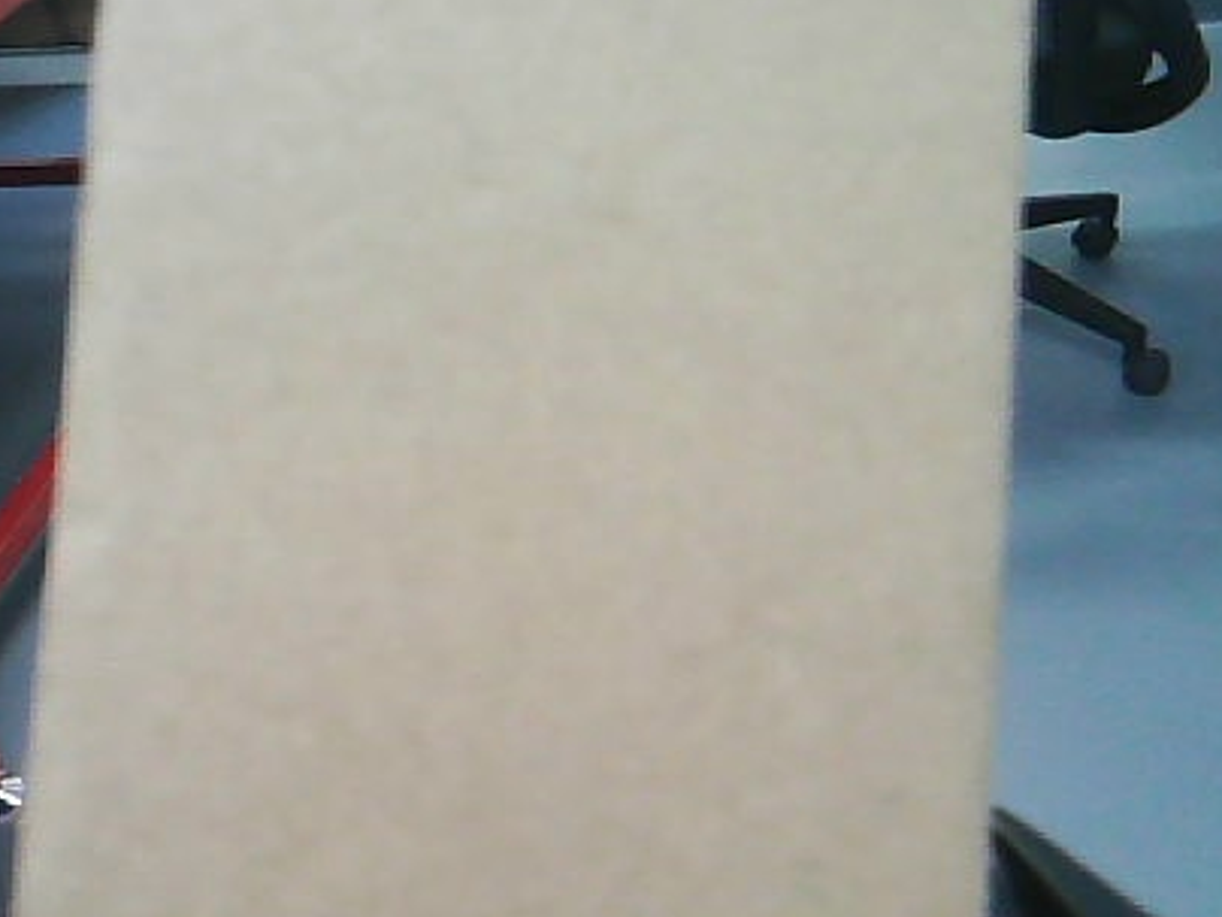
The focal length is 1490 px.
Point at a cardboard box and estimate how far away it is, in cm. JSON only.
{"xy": [533, 561], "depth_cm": 7.7}
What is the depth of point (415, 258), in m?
0.078
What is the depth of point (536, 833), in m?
0.075
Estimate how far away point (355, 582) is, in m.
0.077
